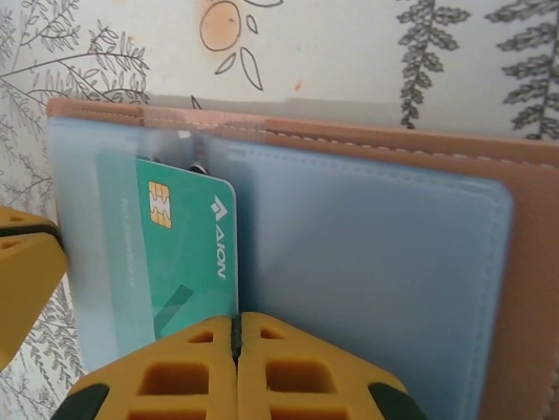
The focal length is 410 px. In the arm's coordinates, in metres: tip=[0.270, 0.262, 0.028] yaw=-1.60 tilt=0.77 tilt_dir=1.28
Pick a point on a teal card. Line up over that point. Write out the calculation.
Teal card: at (169, 217)
Spot straight below the gripper: (260, 321)
Gap right in the picture ≈ -0.027 m
Gap up in the picture ≈ 0.021 m
Picture right, in the arm's axes = (cos(yaw), sin(yaw)) = (cos(-1.60), sin(-1.60)) = (-0.029, -1.000)
Picture up, in the arm's axes = (-sin(yaw), cos(yaw)) = (1.000, -0.029)
Move = gap right × picture right + gap up × picture up = -0.027 × (-0.029, -1.000) + 0.021 × (1.000, -0.029) = (0.022, 0.026) m
Goal = tip + move = (0.270, 0.262) + (0.022, 0.026) = (0.292, 0.288) m
Distance to move = √(0.022² + 0.026²) = 0.034 m
Lined up before the move (within 0.02 m)? 0.034 ≥ 0.02, so no
